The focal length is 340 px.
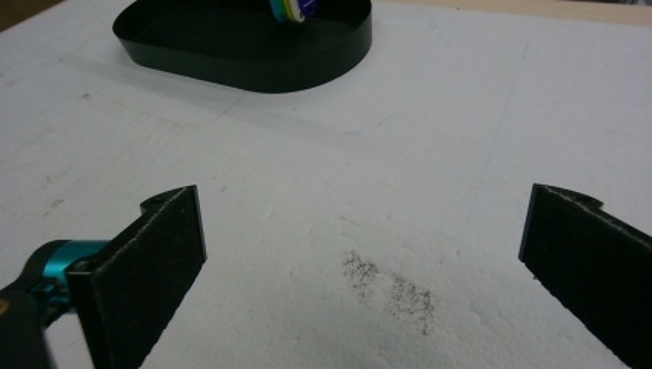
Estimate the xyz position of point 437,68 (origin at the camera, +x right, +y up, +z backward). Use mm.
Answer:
(92, 95, -275)

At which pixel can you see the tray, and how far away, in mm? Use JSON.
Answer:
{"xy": [254, 73], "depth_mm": 275}

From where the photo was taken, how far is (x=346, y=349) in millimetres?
151

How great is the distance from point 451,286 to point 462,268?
12 mm

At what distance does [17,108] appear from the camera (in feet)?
1.10

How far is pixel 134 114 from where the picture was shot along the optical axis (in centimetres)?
29.6

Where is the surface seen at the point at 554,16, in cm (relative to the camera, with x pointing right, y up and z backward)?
(20.7, 15.2, -29.9)

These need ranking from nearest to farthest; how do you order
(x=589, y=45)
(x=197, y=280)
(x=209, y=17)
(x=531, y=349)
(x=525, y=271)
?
(x=531, y=349) < (x=525, y=271) < (x=197, y=280) < (x=589, y=45) < (x=209, y=17)

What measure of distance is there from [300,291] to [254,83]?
0.19m

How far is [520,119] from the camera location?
0.729 feet

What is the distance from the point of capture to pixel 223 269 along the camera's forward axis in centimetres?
18.6

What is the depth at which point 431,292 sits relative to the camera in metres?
0.16

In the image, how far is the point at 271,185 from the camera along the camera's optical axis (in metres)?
0.22

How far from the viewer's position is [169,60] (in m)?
0.32

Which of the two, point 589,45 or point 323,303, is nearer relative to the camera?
point 323,303

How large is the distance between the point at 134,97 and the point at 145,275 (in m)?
0.30
